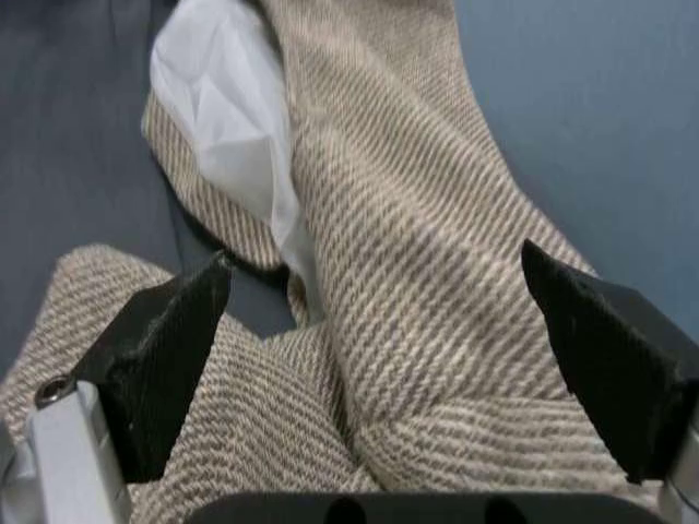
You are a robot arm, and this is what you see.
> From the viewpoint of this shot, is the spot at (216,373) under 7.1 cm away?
No
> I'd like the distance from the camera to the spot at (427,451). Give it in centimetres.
About 14.1 cm
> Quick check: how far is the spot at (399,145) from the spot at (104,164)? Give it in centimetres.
About 20.4 cm
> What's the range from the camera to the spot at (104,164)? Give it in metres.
About 0.243 m
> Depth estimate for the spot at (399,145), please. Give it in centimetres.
About 24.6 cm
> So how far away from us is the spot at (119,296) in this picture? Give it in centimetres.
About 17.3 cm
